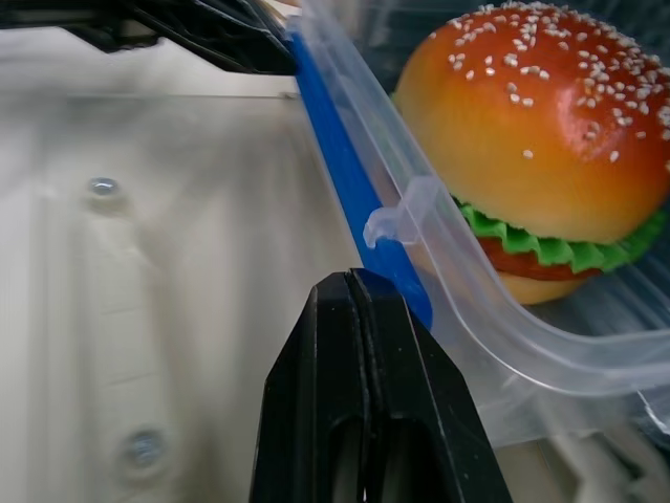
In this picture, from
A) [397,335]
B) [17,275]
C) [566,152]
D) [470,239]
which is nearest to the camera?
[397,335]

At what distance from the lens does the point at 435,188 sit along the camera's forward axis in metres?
0.097

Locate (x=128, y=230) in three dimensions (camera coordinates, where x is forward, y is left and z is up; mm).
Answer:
(186, 94, 10)

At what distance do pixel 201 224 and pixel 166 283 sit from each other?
3.9 centimetres

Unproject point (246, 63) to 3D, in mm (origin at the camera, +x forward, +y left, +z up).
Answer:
(168, 36, 77)

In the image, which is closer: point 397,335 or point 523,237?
point 397,335

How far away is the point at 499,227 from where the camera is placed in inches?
5.50

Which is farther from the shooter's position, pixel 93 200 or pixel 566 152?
pixel 93 200

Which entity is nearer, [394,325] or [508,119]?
[394,325]

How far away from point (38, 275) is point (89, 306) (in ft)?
0.090

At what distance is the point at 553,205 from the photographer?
133 millimetres

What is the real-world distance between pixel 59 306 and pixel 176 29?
0.114 m

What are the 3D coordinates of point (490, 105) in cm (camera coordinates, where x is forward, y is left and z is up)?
(13.1, -4.9, 4.6)

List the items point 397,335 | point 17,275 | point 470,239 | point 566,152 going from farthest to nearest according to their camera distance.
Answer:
point 17,275 > point 566,152 > point 470,239 > point 397,335

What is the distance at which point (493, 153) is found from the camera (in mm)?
133

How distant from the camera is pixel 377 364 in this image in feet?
0.204

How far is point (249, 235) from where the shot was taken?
20.3cm

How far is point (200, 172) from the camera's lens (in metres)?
0.226

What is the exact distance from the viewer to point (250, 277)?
0.613ft

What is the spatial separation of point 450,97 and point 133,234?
0.474 ft

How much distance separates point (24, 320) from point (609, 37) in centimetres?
23.3

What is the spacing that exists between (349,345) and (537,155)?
0.324 ft

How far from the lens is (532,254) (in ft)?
0.467
